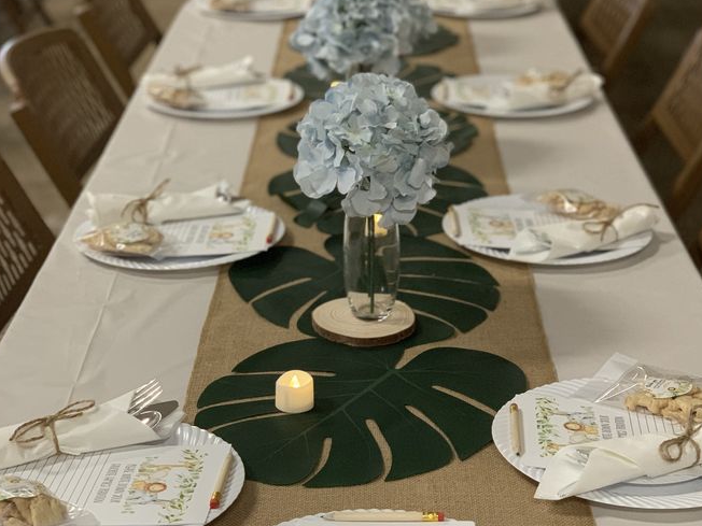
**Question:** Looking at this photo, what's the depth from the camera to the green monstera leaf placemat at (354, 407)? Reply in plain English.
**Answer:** Measured from the camera, the green monstera leaf placemat at (354, 407) is 1.58m away.

